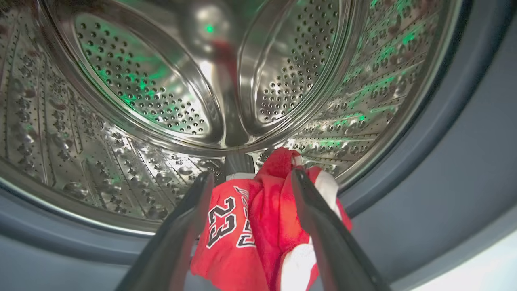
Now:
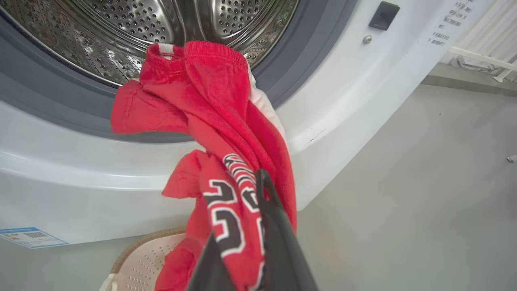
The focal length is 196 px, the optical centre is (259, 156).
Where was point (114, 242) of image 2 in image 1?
out of view
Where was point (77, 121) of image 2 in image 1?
out of view
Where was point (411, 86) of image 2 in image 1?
out of view
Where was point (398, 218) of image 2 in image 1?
out of view
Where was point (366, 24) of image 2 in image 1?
out of view
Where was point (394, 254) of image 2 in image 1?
out of view
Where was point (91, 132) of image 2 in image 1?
out of view
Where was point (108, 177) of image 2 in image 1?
out of view
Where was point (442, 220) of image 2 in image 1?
out of view
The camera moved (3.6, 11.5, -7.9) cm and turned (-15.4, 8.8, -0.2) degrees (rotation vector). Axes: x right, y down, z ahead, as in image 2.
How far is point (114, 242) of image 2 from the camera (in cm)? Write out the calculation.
Match in image 1: out of view, so can't triangulate
Depth ≈ 42.0 cm
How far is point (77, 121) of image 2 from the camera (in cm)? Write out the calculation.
Match in image 1: out of view, so can't triangulate
Depth ≈ 18.7 cm
